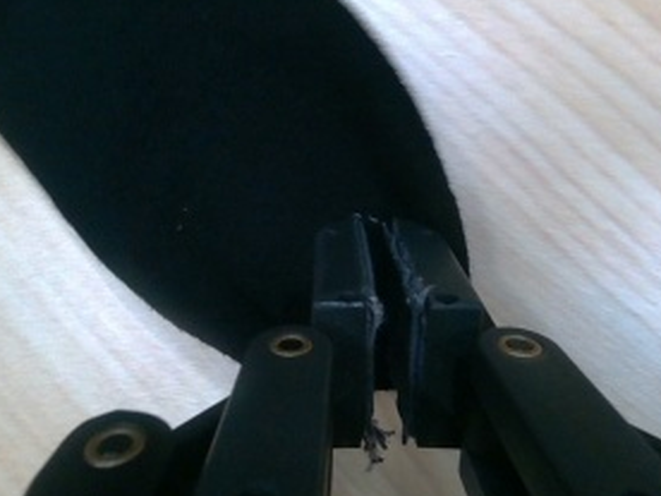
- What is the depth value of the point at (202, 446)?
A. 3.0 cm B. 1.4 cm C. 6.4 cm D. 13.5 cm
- C
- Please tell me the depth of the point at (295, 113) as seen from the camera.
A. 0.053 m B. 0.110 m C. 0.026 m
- B
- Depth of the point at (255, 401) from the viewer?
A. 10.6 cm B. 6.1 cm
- B
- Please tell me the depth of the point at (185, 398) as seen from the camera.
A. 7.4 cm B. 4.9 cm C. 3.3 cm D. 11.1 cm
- D
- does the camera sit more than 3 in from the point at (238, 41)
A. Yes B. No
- A
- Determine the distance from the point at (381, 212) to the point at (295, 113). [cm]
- 2.8 cm
